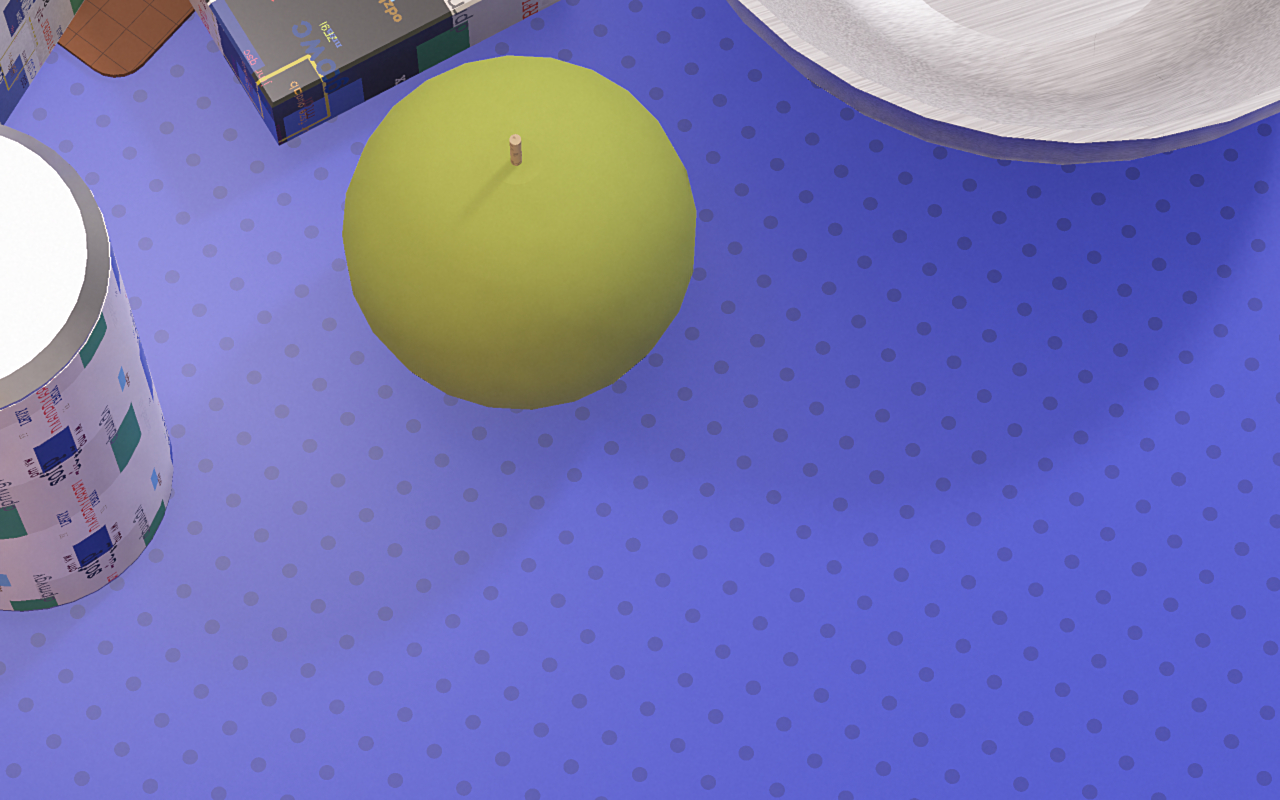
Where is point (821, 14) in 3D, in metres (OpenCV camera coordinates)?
(0.043, -0.091, 0.848)

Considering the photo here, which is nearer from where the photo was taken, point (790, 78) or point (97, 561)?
point (97, 561)

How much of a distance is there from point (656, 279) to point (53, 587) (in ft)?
0.491

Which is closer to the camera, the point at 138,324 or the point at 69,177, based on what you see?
the point at 69,177

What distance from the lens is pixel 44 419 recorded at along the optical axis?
0.712 m

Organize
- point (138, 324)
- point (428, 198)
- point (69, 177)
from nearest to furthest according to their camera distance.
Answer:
point (69, 177) → point (428, 198) → point (138, 324)

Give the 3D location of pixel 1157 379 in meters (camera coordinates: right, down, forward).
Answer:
(0.120, -0.005, 0.830)

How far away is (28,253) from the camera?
2.313 ft

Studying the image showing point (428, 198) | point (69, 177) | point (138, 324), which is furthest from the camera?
point (138, 324)

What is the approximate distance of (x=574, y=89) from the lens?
0.782 metres

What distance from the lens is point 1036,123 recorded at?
83.6 cm

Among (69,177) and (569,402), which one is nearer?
(69,177)

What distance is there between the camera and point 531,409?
80.1cm

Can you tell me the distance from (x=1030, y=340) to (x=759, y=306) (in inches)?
2.50

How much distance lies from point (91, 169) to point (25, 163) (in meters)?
0.135

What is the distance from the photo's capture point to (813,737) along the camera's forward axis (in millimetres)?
796

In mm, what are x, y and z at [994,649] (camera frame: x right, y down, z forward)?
(80, 56, 804)

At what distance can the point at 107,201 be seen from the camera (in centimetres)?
84.4

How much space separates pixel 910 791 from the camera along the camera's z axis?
79.2cm

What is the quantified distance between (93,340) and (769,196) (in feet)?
0.655

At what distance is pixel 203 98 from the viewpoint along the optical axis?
85.5 centimetres

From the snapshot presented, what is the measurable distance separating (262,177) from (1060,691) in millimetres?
223
